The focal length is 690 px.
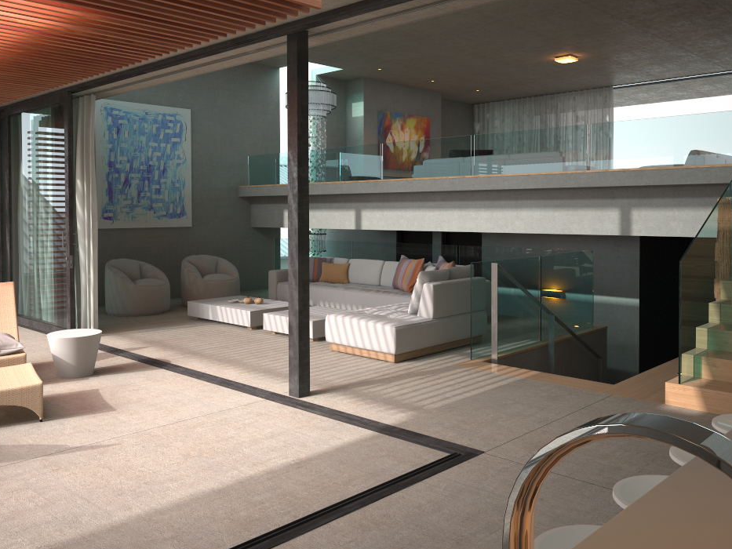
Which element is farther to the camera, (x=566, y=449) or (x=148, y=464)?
(x=148, y=464)

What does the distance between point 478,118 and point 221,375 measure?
13237 millimetres

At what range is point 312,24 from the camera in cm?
511

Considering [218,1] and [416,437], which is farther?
[416,437]

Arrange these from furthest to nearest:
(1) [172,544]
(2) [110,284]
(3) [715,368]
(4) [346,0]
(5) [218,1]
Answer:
(2) [110,284], (3) [715,368], (4) [346,0], (5) [218,1], (1) [172,544]

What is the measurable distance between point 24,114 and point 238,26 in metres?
5.51

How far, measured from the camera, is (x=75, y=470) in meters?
4.15

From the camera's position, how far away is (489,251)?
396 inches

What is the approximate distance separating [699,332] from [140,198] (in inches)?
345

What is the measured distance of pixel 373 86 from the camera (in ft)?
47.7

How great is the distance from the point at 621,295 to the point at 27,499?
27.2 ft

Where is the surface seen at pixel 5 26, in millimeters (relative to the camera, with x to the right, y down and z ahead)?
(-2469, -1700, 4643)

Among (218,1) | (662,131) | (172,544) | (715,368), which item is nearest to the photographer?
(172,544)

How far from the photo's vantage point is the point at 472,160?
11557mm

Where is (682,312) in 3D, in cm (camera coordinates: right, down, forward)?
(241, 29, 532)

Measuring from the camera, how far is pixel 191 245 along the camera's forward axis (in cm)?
1216

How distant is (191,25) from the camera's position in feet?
15.0

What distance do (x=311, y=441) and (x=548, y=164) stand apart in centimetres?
539

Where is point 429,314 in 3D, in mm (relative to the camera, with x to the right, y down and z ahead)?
(659, 415, 7235)

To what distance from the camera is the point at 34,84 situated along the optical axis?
6.71 meters

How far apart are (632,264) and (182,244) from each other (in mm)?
7313

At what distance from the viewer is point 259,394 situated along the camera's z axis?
19.0 feet

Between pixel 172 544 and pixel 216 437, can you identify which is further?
pixel 216 437
